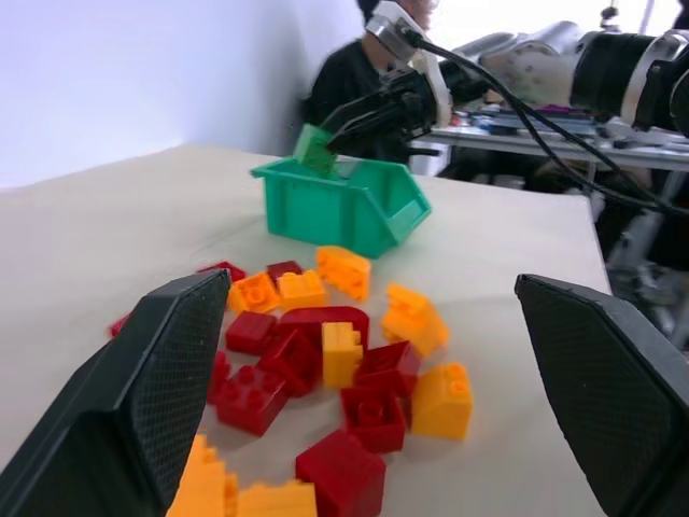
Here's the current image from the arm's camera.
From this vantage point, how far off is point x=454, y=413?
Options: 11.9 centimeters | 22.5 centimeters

22.5 centimeters

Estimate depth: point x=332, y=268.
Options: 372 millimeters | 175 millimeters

372 millimeters

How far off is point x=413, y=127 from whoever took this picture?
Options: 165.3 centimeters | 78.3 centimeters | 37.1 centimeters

37.1 centimeters

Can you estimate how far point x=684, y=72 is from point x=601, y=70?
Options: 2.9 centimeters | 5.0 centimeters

5.0 centimeters

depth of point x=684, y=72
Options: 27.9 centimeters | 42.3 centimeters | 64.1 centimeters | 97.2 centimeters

27.9 centimeters

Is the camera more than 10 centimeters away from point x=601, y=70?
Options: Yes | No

Yes

